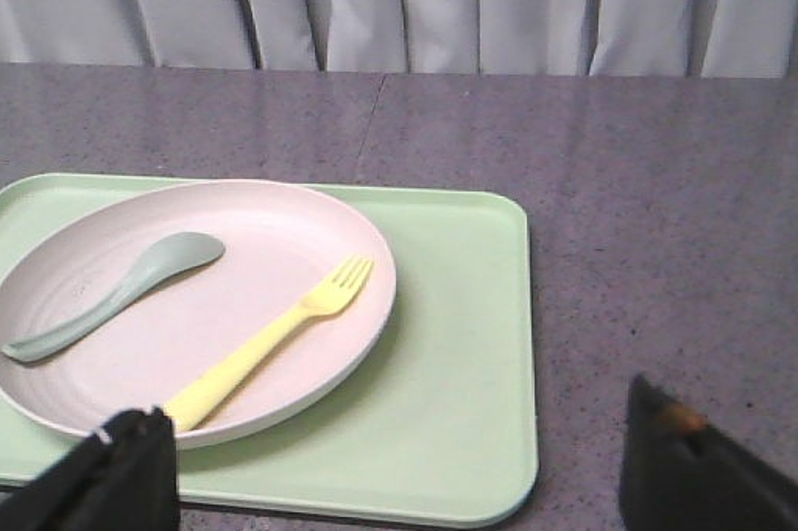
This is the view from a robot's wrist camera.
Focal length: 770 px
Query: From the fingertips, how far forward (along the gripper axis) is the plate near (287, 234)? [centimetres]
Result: About 37.4 cm.
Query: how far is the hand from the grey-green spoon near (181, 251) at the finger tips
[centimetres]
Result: About 37.6 cm.
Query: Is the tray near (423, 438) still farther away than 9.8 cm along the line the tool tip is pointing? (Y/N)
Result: Y.
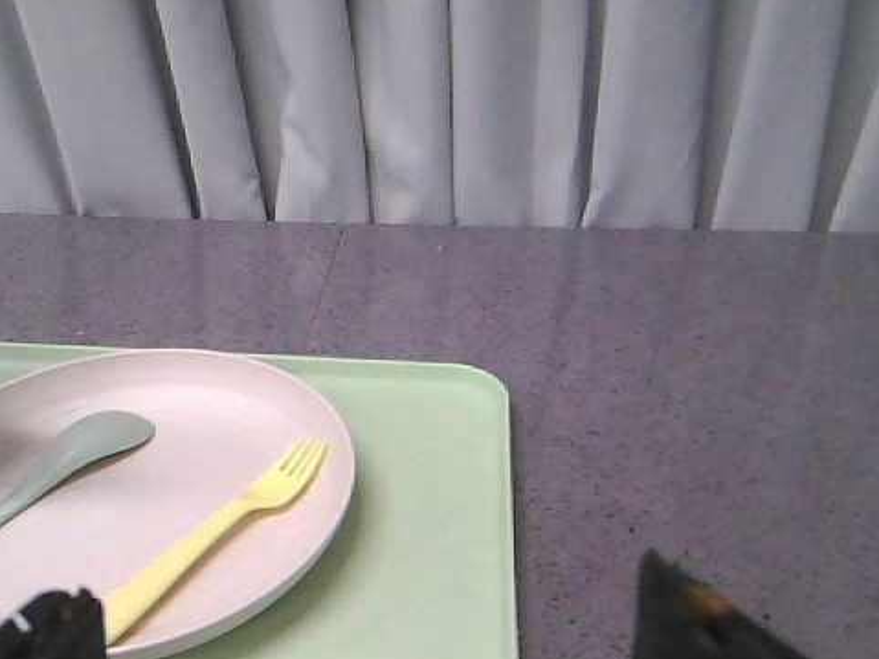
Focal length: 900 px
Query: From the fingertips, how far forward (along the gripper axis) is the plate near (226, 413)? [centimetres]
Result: About 37.1 cm.
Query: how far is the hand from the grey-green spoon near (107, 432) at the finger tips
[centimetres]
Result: About 38.0 cm.
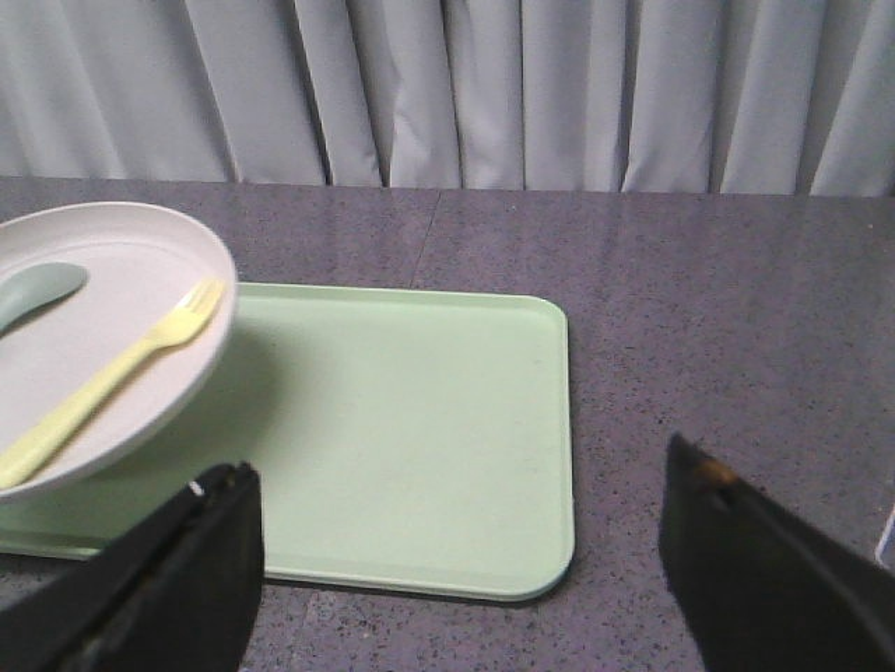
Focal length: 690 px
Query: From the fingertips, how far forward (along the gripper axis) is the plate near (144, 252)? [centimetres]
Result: About 35.4 cm.
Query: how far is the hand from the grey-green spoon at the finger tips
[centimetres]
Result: About 42.0 cm.
